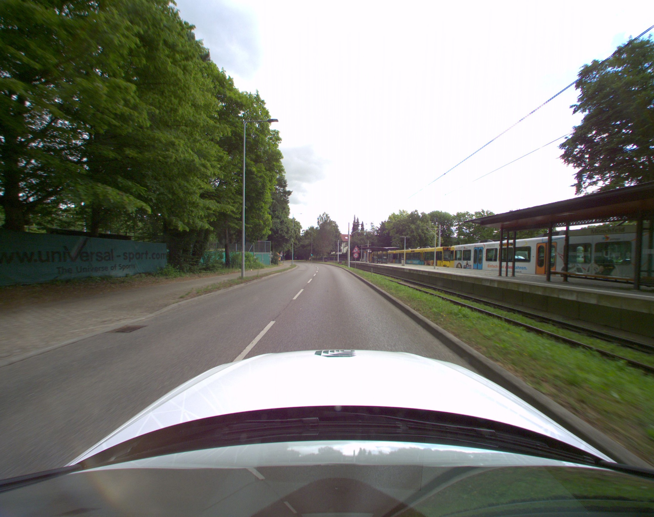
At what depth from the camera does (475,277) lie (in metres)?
13.3

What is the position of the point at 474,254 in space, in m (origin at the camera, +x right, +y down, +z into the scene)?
(13.81, -0.26, 23.69)

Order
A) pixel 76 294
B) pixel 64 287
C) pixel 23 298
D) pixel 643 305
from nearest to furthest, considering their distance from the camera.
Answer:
pixel 643 305 → pixel 23 298 → pixel 76 294 → pixel 64 287

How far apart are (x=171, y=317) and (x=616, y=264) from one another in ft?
61.7

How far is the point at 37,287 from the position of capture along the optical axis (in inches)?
338

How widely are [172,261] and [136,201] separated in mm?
16015

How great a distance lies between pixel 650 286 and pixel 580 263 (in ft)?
16.1

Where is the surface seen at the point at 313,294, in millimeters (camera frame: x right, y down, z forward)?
(-739, 1528, 10157)

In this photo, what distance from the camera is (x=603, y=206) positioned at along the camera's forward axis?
8.40 meters

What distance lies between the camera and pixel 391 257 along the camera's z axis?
51355 mm

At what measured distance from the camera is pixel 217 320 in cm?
608

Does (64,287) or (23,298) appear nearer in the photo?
(23,298)

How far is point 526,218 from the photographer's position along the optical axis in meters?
11.8

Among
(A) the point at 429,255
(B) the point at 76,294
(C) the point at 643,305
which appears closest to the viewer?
(C) the point at 643,305

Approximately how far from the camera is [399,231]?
221ft

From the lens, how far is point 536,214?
1092cm

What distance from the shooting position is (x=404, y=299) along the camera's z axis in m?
7.72

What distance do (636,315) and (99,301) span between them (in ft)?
52.9

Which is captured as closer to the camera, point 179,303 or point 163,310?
point 163,310

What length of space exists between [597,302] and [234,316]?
10602mm

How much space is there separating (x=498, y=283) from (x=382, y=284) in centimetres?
543

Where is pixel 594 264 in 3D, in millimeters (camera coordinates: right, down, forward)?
(13744, 369, 12799)

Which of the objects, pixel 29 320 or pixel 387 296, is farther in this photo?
pixel 387 296
